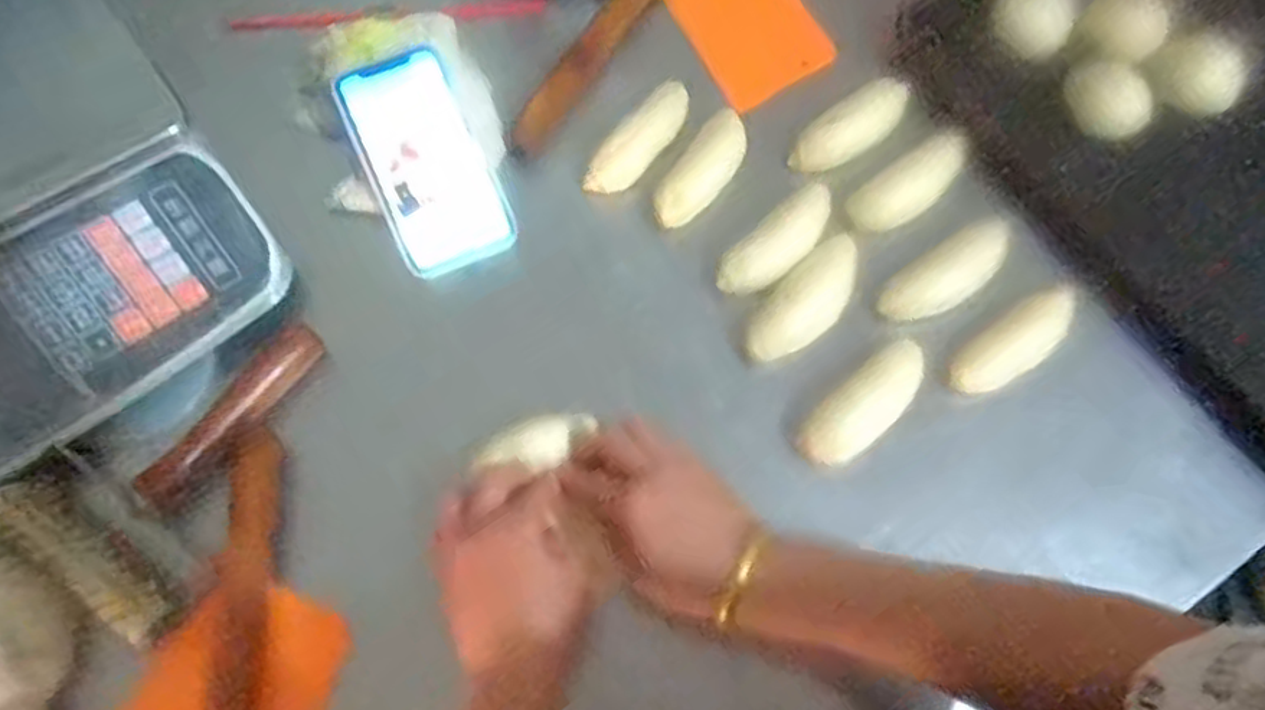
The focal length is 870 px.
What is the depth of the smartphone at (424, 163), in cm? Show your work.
Edge pixels: (378, 61), (471, 264)
Actual size across the line of sight: about 15.1 cm
Size in pixels = sqrt((471 - 378)^2 + (264 - 61)^2) = 223 px
Depth = focal length * actual size / size in pixels = 870 * 15.1 / 223 = 58.9 cm
